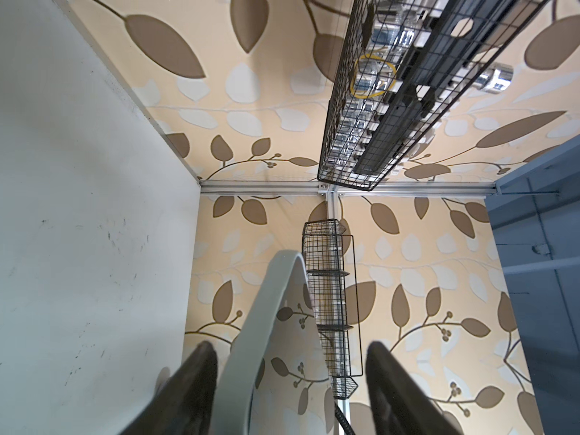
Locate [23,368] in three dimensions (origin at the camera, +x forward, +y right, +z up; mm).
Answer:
(241, -263, -138)

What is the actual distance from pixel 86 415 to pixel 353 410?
0.574 metres

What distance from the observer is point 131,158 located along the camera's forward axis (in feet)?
1.333

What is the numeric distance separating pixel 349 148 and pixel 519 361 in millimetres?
812

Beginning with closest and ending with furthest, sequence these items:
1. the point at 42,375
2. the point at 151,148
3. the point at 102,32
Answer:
the point at 42,375 < the point at 102,32 < the point at 151,148

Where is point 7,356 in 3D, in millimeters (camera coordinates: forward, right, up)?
(228, -263, -121)

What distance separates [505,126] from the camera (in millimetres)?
528

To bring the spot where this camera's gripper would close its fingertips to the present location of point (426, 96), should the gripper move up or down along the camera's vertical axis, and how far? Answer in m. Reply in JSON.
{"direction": "up", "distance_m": 0.159}

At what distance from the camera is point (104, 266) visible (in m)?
0.347

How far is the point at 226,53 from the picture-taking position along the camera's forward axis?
37.4 cm

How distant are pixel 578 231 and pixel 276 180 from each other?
3.045 metres

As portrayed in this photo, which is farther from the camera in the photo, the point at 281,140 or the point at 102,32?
the point at 281,140

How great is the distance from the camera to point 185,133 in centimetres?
55.2

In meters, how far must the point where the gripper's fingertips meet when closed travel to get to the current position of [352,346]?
0.654

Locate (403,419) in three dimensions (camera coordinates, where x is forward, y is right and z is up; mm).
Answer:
(68, 32, -53)

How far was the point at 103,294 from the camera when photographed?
1.127 ft

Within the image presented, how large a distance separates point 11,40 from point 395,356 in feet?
2.857

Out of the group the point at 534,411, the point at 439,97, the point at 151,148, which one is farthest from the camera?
the point at 534,411

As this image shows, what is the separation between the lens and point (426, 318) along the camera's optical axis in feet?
2.275

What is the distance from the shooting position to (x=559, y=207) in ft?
7.617

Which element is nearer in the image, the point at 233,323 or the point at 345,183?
the point at 345,183

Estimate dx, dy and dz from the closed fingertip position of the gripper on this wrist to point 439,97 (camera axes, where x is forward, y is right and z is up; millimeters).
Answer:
(134, 142, 158)

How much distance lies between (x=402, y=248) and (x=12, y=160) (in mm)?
818

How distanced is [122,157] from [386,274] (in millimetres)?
699

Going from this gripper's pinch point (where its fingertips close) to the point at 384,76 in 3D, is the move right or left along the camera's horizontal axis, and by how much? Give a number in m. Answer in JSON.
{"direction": "right", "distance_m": 0.082}

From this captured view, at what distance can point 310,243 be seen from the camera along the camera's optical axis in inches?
28.31
